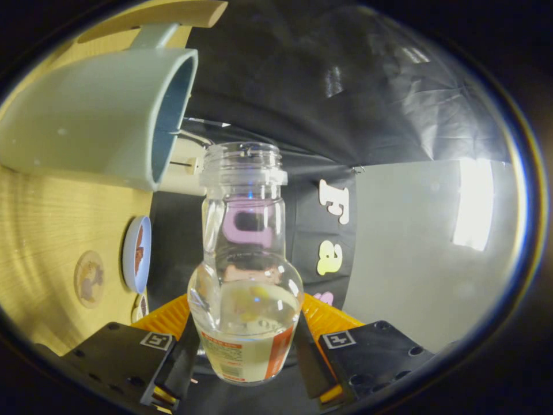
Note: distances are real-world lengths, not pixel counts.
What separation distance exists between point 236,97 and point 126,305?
82.6 cm

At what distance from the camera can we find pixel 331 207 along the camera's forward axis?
1279mm

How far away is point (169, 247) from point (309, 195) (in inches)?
33.55

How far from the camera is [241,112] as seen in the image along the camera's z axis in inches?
28.54

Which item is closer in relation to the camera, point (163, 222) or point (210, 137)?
point (163, 222)

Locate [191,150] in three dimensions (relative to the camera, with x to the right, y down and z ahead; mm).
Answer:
(-172, -138, 348)

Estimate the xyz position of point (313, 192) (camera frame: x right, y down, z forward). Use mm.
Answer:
(235, -108, 1192)

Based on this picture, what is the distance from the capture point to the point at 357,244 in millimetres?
1482

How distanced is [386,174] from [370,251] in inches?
29.19

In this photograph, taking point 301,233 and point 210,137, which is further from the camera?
point 301,233

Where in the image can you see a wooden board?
[165,12]

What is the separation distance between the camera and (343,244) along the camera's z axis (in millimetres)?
1298

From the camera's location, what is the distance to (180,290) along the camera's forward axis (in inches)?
25.52

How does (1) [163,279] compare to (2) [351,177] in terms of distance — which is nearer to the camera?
(1) [163,279]

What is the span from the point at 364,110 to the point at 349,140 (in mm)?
329

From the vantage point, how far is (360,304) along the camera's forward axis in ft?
4.40

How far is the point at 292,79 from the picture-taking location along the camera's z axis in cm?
50.7

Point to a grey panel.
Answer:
[413, 248]

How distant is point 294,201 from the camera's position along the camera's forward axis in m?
1.08

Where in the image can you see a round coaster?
(89, 279)

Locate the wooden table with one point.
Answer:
(33,219)

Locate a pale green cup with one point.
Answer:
[91, 121]

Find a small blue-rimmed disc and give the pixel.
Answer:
(137, 253)
